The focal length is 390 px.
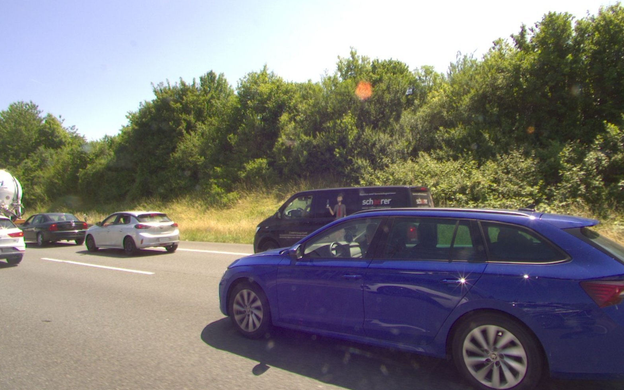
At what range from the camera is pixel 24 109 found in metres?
53.2

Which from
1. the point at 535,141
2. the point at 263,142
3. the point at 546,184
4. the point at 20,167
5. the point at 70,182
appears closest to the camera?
the point at 546,184

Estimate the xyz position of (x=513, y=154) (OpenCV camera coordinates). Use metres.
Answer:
(9.34, -1.80, 17.70)

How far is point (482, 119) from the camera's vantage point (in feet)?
67.0

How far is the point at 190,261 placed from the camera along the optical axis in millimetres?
11334

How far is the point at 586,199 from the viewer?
47.5 ft

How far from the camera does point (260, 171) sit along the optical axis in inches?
1096

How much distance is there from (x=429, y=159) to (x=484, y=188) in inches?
187

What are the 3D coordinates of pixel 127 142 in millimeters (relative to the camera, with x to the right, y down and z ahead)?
(-17541, -4847, 38071)

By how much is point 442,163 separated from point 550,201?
687 centimetres

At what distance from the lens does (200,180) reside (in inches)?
1288

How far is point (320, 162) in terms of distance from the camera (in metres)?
25.5

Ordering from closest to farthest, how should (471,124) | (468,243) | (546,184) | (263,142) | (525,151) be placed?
(468,243) → (546,184) → (525,151) → (471,124) → (263,142)

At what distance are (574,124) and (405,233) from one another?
65.9ft

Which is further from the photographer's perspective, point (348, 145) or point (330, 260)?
point (348, 145)

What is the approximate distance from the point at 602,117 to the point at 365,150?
481 inches

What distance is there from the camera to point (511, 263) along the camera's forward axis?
3028 mm

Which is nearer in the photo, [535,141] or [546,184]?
[546,184]

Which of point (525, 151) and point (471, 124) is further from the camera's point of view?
point (471, 124)

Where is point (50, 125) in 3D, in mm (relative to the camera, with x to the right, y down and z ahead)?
(-35325, -9070, 54433)

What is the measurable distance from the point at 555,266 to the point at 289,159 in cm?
2480

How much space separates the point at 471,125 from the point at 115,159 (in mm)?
33106

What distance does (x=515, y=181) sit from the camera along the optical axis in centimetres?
1609
